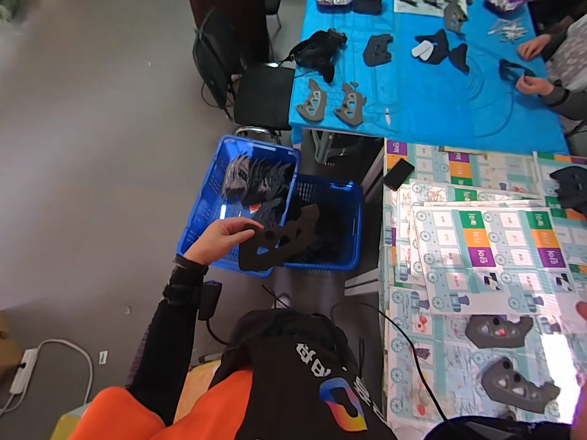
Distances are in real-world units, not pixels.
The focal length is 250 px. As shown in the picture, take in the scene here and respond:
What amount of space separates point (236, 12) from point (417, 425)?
204.7 centimetres

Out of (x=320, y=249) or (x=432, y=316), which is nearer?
(x=432, y=316)

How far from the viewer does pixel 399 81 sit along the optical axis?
1.175 metres

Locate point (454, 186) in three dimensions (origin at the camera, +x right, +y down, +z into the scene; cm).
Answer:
(65.4, -13.8, 100.5)

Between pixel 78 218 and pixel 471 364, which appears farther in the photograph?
pixel 78 218

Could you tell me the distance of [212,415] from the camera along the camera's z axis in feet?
0.899

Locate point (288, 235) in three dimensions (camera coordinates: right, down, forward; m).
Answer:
(-0.011, 0.035, 0.548)

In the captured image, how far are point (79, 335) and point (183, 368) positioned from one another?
1558 millimetres

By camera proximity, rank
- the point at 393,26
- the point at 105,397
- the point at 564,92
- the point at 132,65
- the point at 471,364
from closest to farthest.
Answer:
the point at 105,397 < the point at 471,364 < the point at 564,92 < the point at 393,26 < the point at 132,65

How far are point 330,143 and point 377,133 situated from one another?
68.2cm

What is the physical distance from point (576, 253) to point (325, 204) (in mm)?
1116

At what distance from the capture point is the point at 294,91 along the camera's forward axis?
3.776 ft

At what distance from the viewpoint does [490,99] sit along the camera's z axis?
3.923 feet

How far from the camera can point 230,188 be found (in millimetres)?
1286

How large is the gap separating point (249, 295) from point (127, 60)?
7.099 feet

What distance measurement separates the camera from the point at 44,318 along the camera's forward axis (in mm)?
1494

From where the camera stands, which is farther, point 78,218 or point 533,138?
point 78,218

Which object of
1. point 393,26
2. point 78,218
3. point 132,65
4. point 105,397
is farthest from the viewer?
point 132,65

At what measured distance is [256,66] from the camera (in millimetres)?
1628

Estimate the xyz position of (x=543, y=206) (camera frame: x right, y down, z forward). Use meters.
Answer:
(1.027, -0.056, 1.014)

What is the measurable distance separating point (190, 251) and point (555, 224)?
1393 mm

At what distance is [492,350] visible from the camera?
0.827 metres

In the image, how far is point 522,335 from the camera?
0.852 metres
